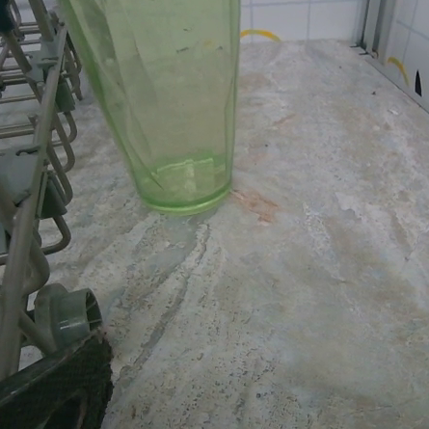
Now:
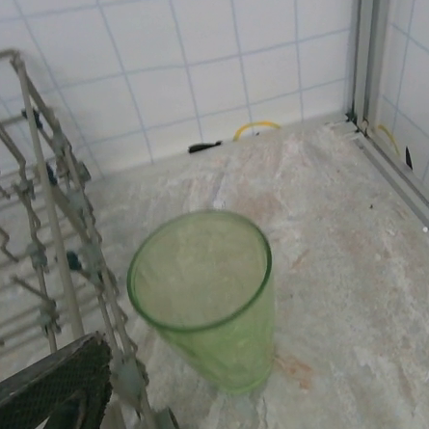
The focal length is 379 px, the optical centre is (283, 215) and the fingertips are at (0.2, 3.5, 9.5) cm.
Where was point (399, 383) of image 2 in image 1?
[391, 229]
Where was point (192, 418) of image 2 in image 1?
[107, 233]
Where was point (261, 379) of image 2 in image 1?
[209, 204]
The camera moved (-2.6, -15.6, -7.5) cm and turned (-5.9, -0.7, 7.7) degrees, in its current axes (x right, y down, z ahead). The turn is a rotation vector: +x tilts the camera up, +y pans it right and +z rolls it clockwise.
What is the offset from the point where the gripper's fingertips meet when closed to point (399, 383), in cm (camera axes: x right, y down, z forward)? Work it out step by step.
Same point in image 1: (391, 229)
Lens distortion: small
Without the rotation = (391, 229) rotated by (5.9, 0.7, -7.7) degrees = (395, 175)
Disparity in y = 175 - 383 = -208 px
Pixels from centre = 175 - 215 = -40 px
Depth = (focal length × move down - pixels from centre × move ahead) / disparity = (379 × (-15.6) - (-40) × (-7.5)) / (-208) = (-5912.4 - 300) / (-208) = -6212.4 / (-208) = 29.9 cm
Right of the camera ≈ 9.3 cm
Down from the camera ≈ 13.4 cm
Offset = (right, down, depth) - fingertips = (9.3, 13.4, 29.9) - (0.2, 3.5, 9.5) = (9.1, 9.9, 20.4) cm
Would closing now pinch that exact spot? no
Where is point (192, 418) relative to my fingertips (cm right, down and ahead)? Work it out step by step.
Same point in image 1: (107, 233)
Lens distortion: small
Without the rotation = (107, 233) rotated by (5.9, 0.7, -7.7) degrees = (114, 217)
Disparity in y = 217 - 418 = -201 px
Pixels from centre = 217 - 215 = 2 px
Depth = (focal length × move down - pixels from centre × move ahead) / disparity = (379 × (-15.6) - 2 × (-7.5)) / (-201) = (-5912.4 - (-15)) / (-201) = -5897.4 / (-201) = 29.3 cm
Right of the camera ≈ -7.1 cm
Down from the camera ≈ 15.9 cm
Offset = (right, down, depth) - fingertips = (-7.1, 15.9, 29.3) - (0.2, 3.5, 9.5) = (-7.3, 12.4, 19.8) cm
Would closing now pinch that exact spot? no
